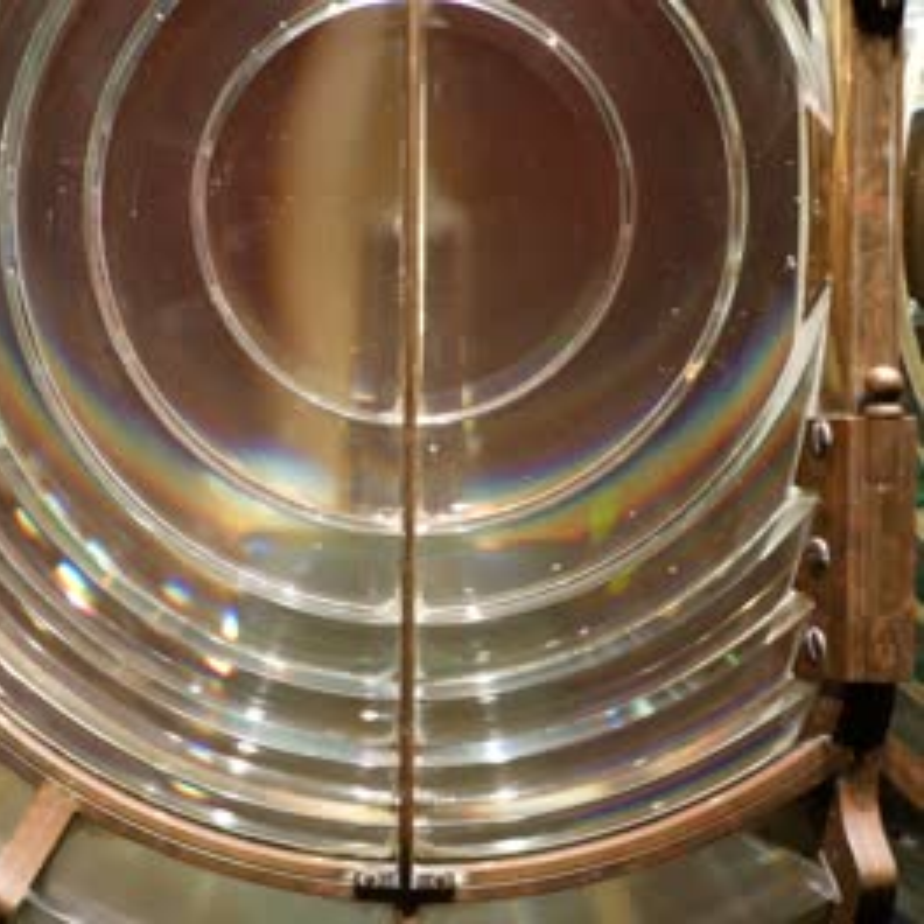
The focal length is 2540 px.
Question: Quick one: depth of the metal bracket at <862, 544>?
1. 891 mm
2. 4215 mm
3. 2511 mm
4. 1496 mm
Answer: 1

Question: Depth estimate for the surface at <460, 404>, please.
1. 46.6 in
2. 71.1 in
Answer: 1

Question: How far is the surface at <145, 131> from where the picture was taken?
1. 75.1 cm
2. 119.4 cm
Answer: 2

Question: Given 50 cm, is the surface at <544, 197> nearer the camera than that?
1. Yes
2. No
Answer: 2

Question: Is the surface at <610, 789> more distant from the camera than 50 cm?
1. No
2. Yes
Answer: 2

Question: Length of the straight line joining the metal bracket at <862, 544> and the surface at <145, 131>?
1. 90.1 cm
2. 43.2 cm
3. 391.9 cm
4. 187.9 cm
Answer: 2

